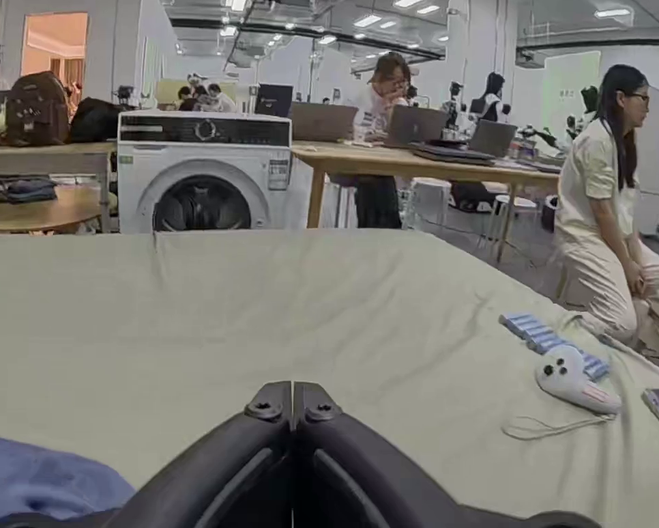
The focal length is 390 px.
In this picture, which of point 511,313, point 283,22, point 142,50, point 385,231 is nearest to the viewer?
point 511,313

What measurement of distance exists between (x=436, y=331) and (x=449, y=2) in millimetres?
7345

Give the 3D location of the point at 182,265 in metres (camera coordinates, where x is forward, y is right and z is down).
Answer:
(0.674, -0.267, 0.006)

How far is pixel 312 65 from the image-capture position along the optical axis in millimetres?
7099

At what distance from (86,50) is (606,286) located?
640.4 cm

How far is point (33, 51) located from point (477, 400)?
6.859 metres

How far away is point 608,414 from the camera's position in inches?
15.57

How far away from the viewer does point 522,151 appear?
1933 millimetres

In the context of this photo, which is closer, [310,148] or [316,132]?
[310,148]

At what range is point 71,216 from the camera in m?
1.282

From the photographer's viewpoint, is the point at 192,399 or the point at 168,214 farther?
the point at 168,214

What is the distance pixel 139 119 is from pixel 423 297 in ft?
3.157

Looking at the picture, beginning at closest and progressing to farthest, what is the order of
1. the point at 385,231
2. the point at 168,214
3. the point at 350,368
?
the point at 350,368 → the point at 385,231 → the point at 168,214

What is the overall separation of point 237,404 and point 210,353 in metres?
0.095

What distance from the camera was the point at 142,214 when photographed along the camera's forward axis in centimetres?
113.7

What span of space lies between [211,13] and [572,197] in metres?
7.794

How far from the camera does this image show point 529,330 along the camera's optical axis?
58.7 centimetres

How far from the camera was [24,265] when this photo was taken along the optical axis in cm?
56.8

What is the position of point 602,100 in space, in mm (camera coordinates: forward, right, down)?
(1169, 1066, -580)

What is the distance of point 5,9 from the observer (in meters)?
3.514

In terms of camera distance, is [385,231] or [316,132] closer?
[385,231]

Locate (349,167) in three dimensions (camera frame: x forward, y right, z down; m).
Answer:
(1.290, 0.071, -0.325)

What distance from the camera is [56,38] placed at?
4203 mm
